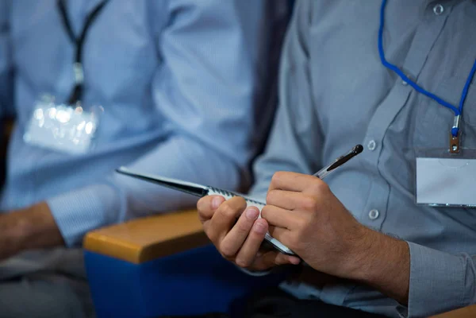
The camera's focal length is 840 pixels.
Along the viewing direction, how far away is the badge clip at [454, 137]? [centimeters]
The camera is 93.2 centimeters from the badge clip at [454, 137].
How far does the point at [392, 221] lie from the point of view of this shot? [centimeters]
It's about 99.3 centimeters away.
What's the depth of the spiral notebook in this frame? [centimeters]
Estimated at 95.2 centimeters.
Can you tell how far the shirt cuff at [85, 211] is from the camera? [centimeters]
It's about 117.9 centimeters away.
